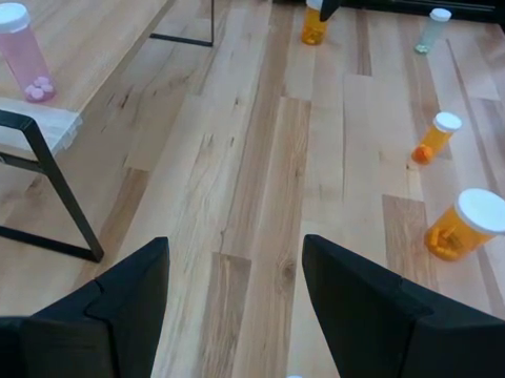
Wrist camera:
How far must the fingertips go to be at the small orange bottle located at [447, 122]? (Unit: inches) 14.9
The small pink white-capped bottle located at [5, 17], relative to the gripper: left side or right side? left
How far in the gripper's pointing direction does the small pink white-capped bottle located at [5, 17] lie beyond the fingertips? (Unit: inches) 5.3
